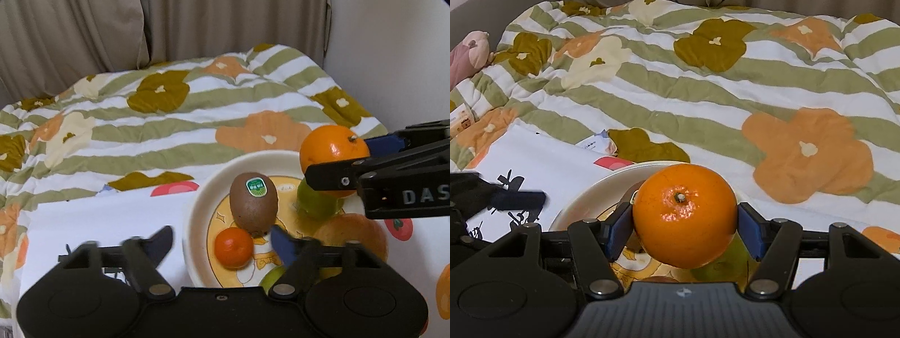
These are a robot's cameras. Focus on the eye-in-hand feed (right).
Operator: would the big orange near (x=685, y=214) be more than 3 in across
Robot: no
